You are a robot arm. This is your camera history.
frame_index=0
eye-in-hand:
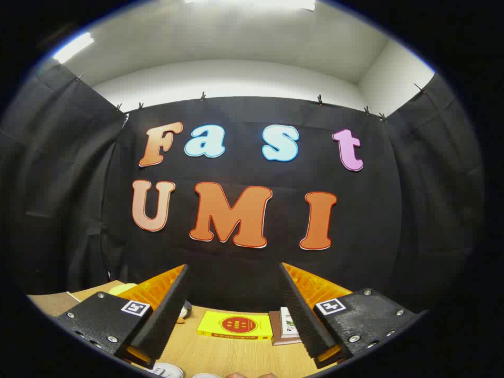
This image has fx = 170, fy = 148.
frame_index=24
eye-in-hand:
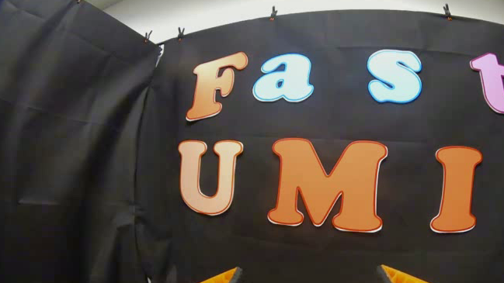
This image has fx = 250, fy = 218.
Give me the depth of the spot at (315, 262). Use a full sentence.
Relative to the camera, the spot at (315, 262) sits at a depth of 69.4 cm.

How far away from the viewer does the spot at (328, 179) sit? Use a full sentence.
The estimated depth of the spot at (328, 179) from the camera is 74.8 cm.

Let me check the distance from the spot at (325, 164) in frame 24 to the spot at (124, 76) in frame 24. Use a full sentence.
The spot at (325, 164) in frame 24 and the spot at (124, 76) in frame 24 are 112.3 cm apart.

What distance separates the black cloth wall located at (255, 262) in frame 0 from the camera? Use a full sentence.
The range from the camera to the black cloth wall located at (255, 262) in frame 0 is 71.4 cm.

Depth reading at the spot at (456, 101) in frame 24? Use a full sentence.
From where the picture was taken, the spot at (456, 101) in frame 24 is about 62.6 cm away.

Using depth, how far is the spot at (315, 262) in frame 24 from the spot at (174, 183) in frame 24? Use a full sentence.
The estimated distance from the spot at (174, 183) in frame 24 to the spot at (315, 262) in frame 24 is 68.0 cm.

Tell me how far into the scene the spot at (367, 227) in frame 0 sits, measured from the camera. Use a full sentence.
Along the camera's viewing axis, the spot at (367, 227) in frame 0 is 72.3 cm out.

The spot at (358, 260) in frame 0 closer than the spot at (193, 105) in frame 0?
yes

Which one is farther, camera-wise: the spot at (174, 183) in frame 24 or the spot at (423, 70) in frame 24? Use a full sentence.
Checking the spot at (174, 183) in frame 24 against the spot at (423, 70) in frame 24, the farther from the camera turns out to be the spot at (174, 183) in frame 24.

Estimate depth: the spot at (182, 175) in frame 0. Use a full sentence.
The estimated depth of the spot at (182, 175) in frame 0 from the camera is 85.2 cm.

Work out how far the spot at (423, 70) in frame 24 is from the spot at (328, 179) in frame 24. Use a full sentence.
In the real scene, the spot at (423, 70) in frame 24 and the spot at (328, 179) in frame 24 are separated by 55.3 cm, point to point.

